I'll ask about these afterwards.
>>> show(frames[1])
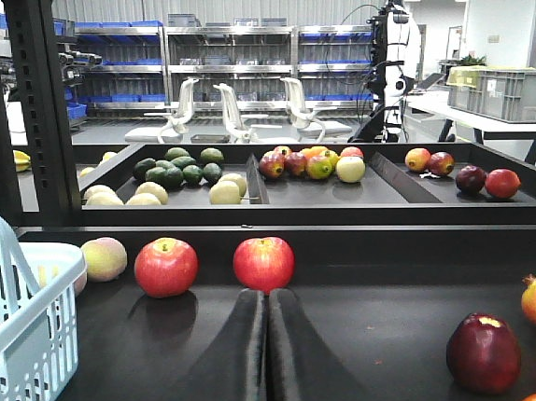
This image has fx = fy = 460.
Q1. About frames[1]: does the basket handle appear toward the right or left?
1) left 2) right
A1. 1

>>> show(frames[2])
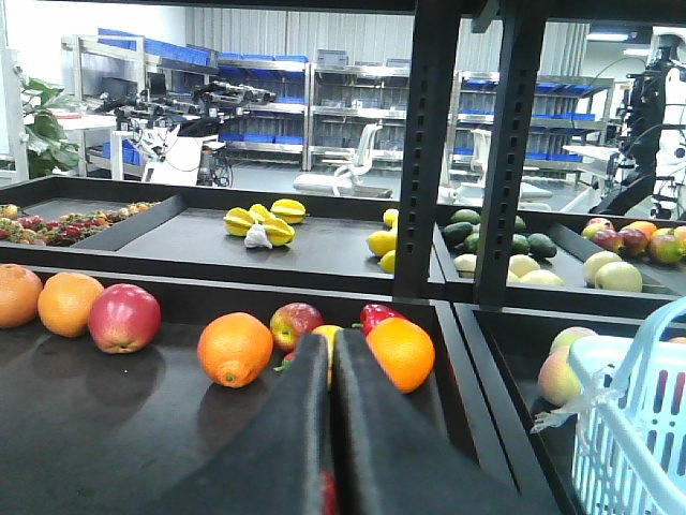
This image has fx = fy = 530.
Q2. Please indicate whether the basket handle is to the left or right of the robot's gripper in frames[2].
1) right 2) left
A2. 1

